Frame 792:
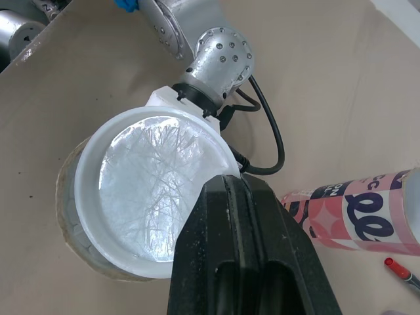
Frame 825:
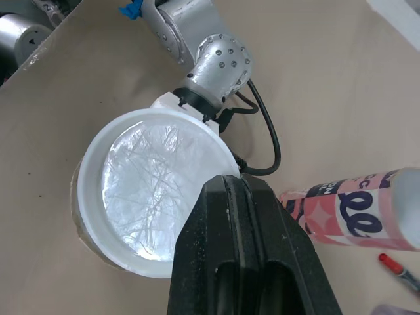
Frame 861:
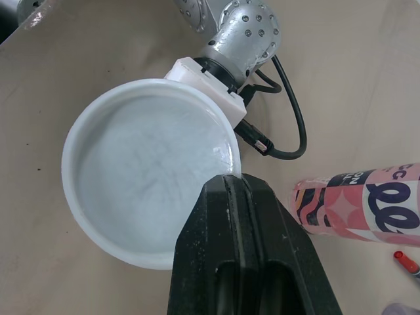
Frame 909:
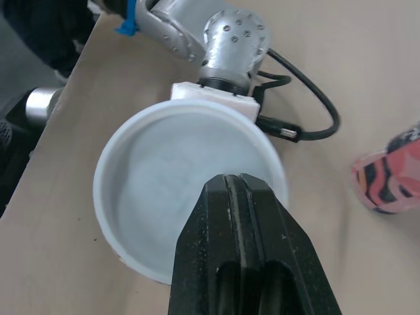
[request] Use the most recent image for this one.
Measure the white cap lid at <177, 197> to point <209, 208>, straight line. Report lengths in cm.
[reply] 4.0 cm
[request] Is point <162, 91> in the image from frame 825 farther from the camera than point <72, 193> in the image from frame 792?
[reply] yes
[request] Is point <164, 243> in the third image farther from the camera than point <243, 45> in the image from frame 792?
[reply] no
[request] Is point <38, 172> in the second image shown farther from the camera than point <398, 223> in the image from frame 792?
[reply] yes
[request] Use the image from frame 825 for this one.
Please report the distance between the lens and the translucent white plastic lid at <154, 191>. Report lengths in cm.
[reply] 11.0 cm
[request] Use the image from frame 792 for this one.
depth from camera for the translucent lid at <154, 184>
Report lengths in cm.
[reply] 10.7 cm
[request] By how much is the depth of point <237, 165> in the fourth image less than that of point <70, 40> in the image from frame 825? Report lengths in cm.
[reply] 16.0 cm
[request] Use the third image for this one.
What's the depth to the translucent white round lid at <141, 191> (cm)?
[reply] 10.5 cm
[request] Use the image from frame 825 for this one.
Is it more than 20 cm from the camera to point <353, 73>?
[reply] yes
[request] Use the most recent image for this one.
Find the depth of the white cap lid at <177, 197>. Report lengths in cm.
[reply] 10.6 cm
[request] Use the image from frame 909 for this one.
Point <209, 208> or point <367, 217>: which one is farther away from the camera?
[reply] point <367, 217>
